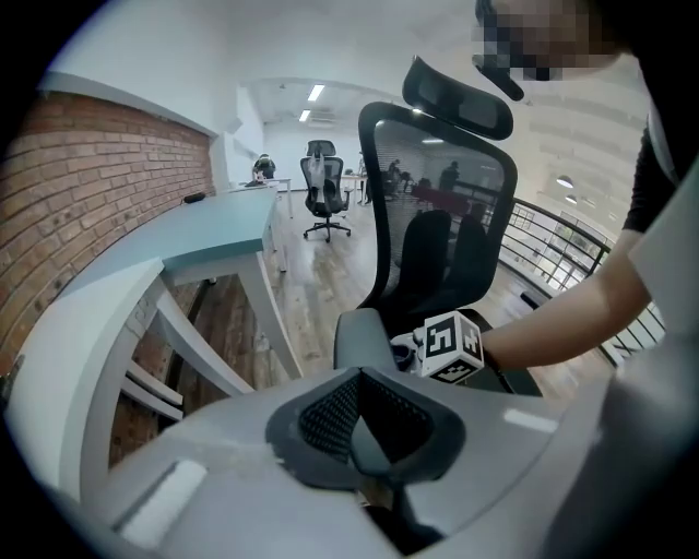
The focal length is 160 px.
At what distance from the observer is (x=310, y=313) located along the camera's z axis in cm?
113.6

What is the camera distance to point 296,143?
3.81 meters

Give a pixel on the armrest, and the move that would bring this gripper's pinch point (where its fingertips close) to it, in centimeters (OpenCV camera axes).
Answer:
[360, 340], offset (0.0, 2.6, 12.6)

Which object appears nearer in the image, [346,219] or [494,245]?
[494,245]

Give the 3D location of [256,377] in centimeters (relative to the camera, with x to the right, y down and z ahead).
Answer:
(-52.8, 48.5, 73.3)

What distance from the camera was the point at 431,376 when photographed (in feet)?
0.62

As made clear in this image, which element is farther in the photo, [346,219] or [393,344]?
[346,219]

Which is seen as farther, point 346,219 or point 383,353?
point 346,219

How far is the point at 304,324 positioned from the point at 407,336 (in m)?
0.89

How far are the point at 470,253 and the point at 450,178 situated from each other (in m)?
0.22

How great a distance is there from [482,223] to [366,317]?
446 millimetres

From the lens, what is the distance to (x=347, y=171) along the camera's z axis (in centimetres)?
422.2

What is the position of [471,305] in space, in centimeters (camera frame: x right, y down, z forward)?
(103.4, 17.2, 130.2)

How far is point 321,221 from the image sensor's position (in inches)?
110.47

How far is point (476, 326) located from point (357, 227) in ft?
8.89

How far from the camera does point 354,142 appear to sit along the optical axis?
4049 mm

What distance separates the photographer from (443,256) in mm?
420

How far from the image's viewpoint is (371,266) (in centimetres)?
170.5
